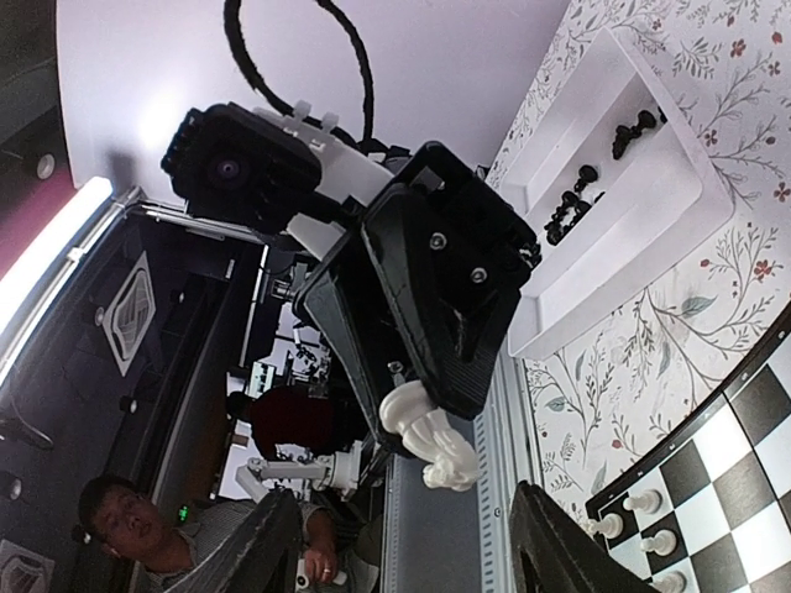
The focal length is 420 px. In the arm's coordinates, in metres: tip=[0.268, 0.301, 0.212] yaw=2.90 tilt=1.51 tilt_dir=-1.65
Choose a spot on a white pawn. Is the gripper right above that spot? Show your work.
White pawn: pixel (663, 542)
Spot straight below the gripper: (785, 501)
Error right in the picture ≈ -0.070 m
Error up in the picture ≈ 0.018 m (measured in the arm's xy plane; from this camera angle, the point appears below the landing spot)
Picture right, in the arm's axes = (cos(yaw), sin(yaw)) = (cos(2.90), sin(2.90)) = (-0.971, 0.239)
Picture up, in the arm's axes = (-sin(yaw), cos(yaw)) = (-0.239, -0.971)
Move = error right · picture right + error up · picture up = -0.070 · (-0.971, 0.239) + 0.018 · (-0.239, -0.971) = (0.064, -0.034) m
Goal = tip + move = (0.268, 0.301) + (0.064, -0.034) = (0.332, 0.267) m
Length of the move = √(0.064² + (-0.034)²) = 0.072 m
Lined up (within 0.02 m)? 0.072 ≥ 0.02, so no
